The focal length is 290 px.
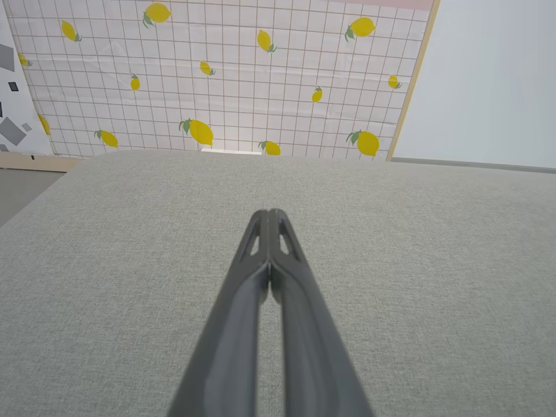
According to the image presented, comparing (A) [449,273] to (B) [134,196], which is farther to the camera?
(B) [134,196]

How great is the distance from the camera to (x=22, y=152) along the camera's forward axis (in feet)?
3.14

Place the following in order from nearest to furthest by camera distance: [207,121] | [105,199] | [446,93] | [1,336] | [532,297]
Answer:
[1,336]
[532,297]
[105,199]
[207,121]
[446,93]

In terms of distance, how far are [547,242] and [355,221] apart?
0.738 ft

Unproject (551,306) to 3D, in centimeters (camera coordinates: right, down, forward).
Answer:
(25.0, 9.0, 26.5)

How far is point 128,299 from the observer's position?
233 millimetres

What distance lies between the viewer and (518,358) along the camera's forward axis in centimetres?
22.6

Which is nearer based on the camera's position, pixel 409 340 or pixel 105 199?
pixel 409 340

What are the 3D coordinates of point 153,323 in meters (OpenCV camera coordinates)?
(-0.099, 0.091, 0.219)

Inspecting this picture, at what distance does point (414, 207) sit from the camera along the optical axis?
375mm

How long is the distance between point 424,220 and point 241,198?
22.5 cm

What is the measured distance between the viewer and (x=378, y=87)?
2.914ft

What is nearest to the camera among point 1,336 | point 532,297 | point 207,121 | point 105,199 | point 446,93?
point 1,336

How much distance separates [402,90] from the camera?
0.90m

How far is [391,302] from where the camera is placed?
25.3cm

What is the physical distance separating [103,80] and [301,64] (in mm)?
623

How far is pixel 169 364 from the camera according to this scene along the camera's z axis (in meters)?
0.20

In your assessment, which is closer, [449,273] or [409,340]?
[409,340]

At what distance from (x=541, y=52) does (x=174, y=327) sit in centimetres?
140.0

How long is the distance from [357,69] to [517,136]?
80.0cm

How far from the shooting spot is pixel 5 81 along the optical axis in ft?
2.64

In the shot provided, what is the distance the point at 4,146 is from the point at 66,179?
909 millimetres

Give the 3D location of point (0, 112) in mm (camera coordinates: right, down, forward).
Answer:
(-960, -333, 862)
